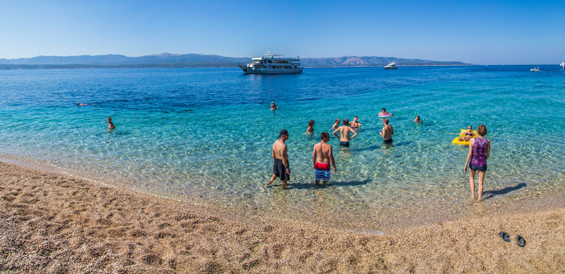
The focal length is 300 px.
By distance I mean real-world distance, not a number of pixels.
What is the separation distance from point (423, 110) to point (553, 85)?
37.3 meters

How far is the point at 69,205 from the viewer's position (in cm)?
695

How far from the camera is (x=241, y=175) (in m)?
9.81

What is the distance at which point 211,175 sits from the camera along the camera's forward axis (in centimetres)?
979

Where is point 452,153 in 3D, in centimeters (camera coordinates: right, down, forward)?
(664, 64, 1172)

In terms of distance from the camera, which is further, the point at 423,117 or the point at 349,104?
the point at 349,104

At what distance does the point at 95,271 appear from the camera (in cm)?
443

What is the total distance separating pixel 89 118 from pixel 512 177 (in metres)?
23.8

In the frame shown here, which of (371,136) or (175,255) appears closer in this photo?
(175,255)

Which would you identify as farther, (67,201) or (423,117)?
(423,117)

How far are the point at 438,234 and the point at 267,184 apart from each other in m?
4.50

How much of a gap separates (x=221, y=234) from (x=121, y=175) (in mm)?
5635

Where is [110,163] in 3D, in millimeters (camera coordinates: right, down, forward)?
(-6361, 969, 11062)

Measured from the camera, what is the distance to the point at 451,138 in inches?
554

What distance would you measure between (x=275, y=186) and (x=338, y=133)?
7.28 meters

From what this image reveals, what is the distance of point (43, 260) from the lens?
14.9ft

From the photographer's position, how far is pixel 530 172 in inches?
374

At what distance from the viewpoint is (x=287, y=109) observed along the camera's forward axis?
84.3 ft

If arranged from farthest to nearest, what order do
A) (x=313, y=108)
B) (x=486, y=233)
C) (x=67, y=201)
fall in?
1. (x=313, y=108)
2. (x=67, y=201)
3. (x=486, y=233)

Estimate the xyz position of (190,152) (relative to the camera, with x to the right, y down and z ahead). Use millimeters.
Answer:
(-3796, 648, 12336)

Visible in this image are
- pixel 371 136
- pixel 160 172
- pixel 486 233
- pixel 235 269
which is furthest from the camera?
pixel 371 136

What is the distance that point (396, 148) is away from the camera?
1270 cm

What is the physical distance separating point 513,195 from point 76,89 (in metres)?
57.7
